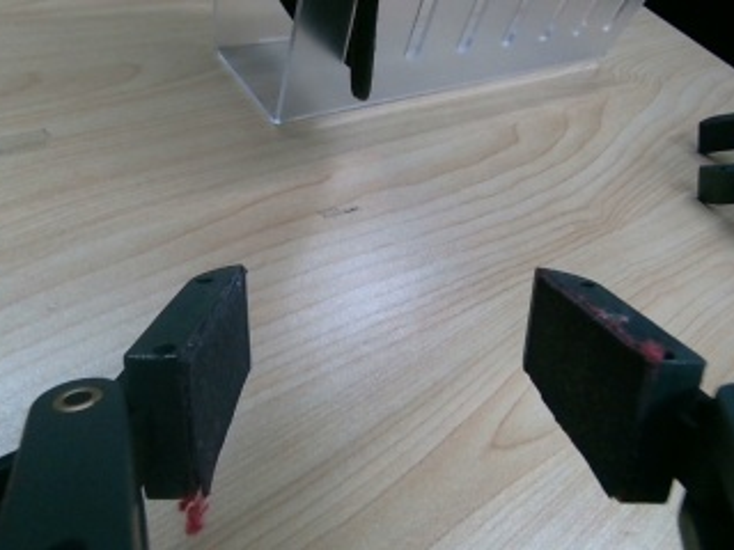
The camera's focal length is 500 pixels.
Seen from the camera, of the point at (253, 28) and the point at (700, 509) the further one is the point at (253, 28).
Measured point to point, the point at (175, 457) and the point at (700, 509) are 0.072 meters apart.
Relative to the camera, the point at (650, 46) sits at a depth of 0.449 meters.
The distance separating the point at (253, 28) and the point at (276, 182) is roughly 0.102 meters.
